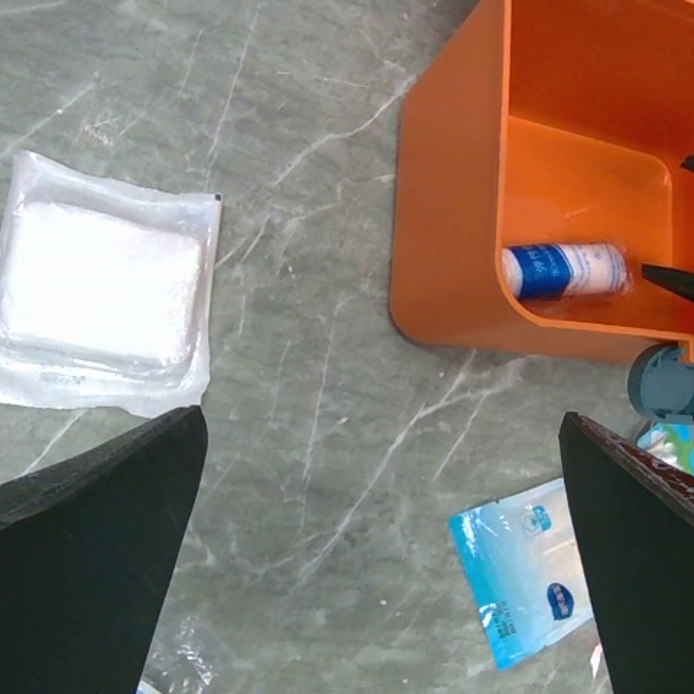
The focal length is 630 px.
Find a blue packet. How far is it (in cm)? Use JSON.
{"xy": [516, 545], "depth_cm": 35.4}
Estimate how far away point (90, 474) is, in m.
0.098
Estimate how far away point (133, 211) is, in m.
0.289
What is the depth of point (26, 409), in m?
0.273
